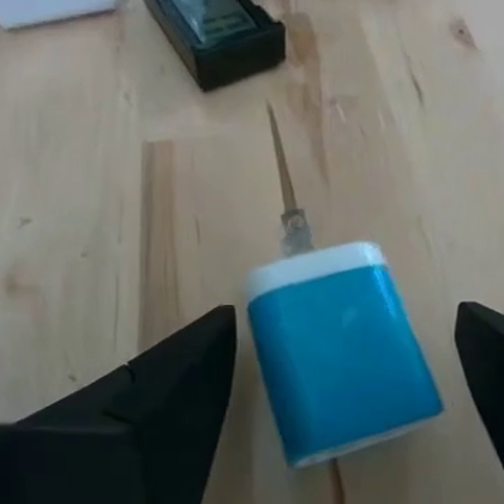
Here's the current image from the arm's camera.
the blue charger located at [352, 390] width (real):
3 cm
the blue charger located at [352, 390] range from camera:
9 cm
